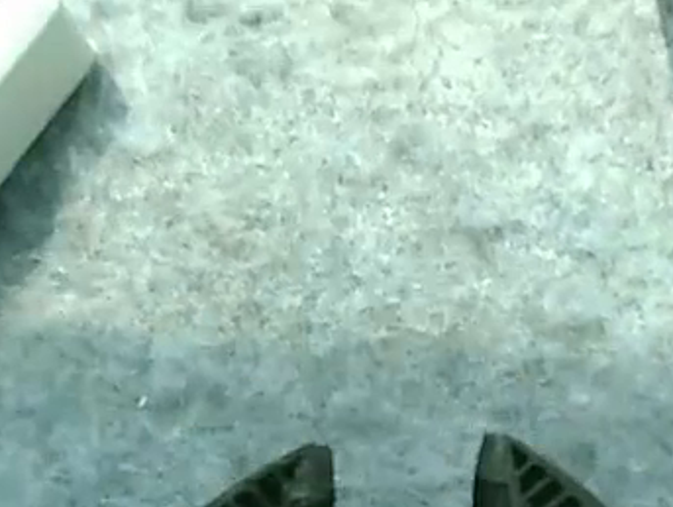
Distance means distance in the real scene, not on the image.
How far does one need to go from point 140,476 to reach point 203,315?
0.027 m

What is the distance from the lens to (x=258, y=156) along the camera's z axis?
0.155m

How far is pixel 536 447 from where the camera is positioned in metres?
0.140

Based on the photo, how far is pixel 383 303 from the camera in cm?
14.8

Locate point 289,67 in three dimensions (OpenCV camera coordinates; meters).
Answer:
(-0.008, -0.033, 0.160)

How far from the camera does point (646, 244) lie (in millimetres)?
148

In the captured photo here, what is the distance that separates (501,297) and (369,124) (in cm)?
3.8

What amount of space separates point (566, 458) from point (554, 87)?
0.215 feet

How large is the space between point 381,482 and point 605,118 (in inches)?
2.93

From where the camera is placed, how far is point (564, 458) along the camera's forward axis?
0.140 metres

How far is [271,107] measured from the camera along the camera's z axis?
15.8cm

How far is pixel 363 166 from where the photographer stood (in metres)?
0.154

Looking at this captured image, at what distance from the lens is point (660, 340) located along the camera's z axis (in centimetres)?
14.3

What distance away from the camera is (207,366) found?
0.147 meters

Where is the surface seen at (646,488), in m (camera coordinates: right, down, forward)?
(0.050, 0.038, 0.138)

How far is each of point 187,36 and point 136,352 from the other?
0.188 feet

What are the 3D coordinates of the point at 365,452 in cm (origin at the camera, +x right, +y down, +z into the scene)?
(0.5, 3.2, 14.1)
